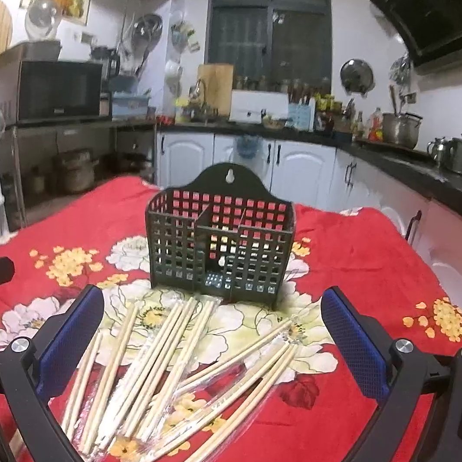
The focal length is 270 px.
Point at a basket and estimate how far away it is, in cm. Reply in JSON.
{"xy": [228, 256], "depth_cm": 31.5}
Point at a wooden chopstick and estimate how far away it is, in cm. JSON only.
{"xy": [247, 403], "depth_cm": 18.7}
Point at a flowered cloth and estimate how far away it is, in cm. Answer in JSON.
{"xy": [315, 414], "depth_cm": 16.9}
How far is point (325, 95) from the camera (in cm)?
190.4
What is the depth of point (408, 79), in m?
1.349
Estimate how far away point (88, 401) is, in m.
0.171
